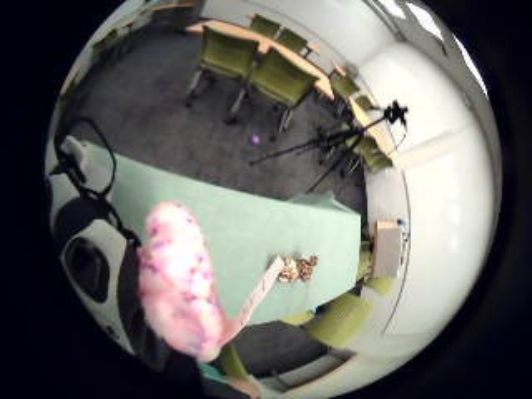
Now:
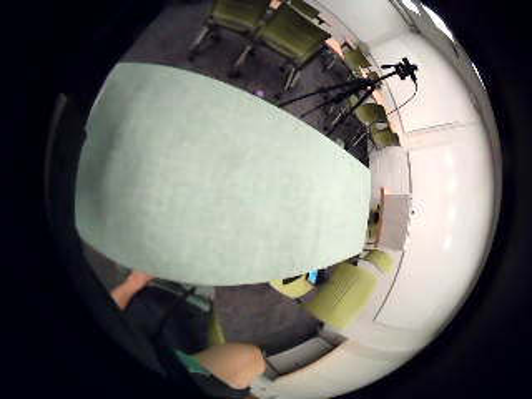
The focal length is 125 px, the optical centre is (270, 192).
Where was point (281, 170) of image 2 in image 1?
[274, 255]
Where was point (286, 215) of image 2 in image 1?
[279, 284]
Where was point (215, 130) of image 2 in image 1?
[222, 239]
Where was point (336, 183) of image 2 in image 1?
[322, 246]
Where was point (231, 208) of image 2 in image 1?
[240, 288]
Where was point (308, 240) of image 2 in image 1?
[297, 295]
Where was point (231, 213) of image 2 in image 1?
[240, 291]
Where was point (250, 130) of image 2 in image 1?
[248, 232]
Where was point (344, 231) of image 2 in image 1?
[332, 280]
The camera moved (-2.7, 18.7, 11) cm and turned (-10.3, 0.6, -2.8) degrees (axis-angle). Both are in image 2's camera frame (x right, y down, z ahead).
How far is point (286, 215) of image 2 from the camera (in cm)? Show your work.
In image 1: (279, 284)
Lens distortion: too large to triangulate
Depth by eye: about 30.7 cm
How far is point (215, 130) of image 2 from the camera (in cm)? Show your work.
In image 1: (222, 239)
Lens distortion: too large to triangulate
Depth by eye: about 22.3 cm
